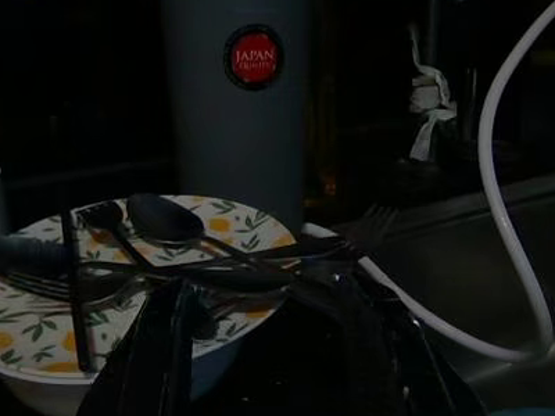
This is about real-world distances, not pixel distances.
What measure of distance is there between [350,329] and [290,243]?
9.21 inches

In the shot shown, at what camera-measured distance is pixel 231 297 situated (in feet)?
0.943

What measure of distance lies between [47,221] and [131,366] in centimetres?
31.7

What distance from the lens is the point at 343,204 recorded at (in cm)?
57.7

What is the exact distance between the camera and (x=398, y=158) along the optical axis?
669mm

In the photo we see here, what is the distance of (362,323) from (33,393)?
0.206 m

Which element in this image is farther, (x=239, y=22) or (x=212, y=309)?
(x=239, y=22)

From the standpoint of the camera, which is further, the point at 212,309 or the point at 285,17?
the point at 285,17

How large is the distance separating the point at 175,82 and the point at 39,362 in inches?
10.27

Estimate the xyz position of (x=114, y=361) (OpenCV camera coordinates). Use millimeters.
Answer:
(-25, 24, 87)

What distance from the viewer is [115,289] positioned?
0.946 ft

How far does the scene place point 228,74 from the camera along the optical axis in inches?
16.49

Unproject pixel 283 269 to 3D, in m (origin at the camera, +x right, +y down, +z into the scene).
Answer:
(0.003, 0.031, 0.291)

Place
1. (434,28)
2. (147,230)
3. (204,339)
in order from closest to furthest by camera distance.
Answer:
(204,339)
(147,230)
(434,28)

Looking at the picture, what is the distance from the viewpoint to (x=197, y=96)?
16.98 inches

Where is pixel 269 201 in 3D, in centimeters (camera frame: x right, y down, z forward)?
(-0.7, -0.6, 47.0)

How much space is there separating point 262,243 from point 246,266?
0.044m

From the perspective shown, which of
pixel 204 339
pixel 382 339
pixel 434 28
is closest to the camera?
pixel 382 339

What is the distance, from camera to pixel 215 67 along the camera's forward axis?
0.418 meters

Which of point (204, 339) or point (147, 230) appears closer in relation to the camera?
point (204, 339)

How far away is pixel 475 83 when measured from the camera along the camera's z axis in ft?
2.067

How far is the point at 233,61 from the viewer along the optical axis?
1.364 ft

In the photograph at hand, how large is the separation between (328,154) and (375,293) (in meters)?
0.467
